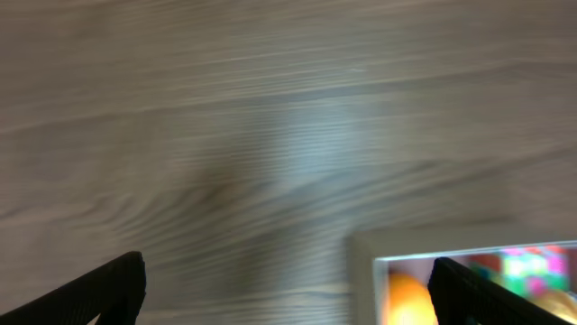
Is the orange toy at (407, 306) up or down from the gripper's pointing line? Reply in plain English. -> To aim directly at the orange toy at (407, 306), the end effector must shift, in its own frame, down.
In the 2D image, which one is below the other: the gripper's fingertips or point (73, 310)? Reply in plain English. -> In the 2D image, point (73, 310) is below the gripper's fingertips.
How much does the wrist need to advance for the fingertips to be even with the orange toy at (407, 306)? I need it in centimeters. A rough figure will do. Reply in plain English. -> The along-axis distance from the fingertips to the orange toy at (407, 306) works out to 11 cm.
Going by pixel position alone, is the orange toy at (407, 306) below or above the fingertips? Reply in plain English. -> The orange toy at (407, 306) appears below the fingertips in the shot.
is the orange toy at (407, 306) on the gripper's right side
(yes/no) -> Yes.
